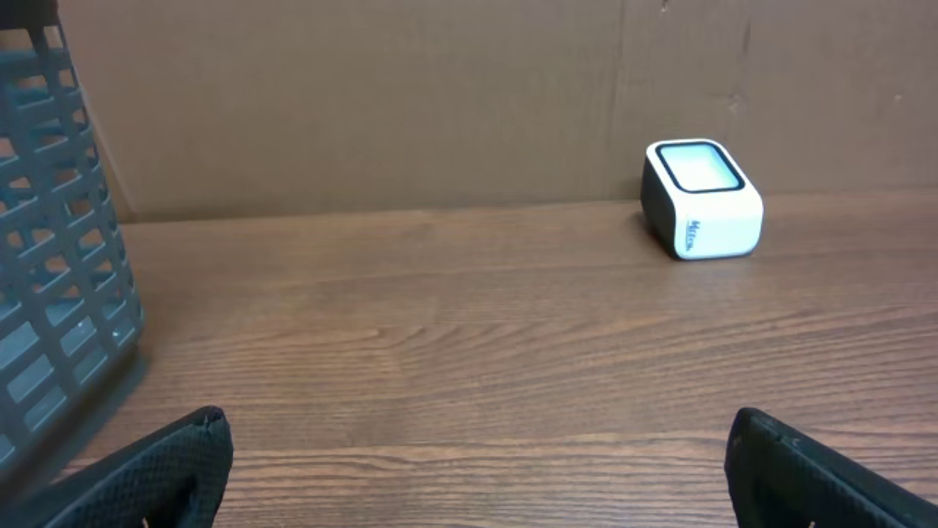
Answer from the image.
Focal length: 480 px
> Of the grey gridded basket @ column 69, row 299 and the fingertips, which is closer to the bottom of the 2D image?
the fingertips
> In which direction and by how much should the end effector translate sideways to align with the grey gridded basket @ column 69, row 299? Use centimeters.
23.5 left
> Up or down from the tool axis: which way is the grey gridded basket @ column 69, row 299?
down
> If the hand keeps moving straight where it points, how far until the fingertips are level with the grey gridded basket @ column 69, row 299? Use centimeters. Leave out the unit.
16.8
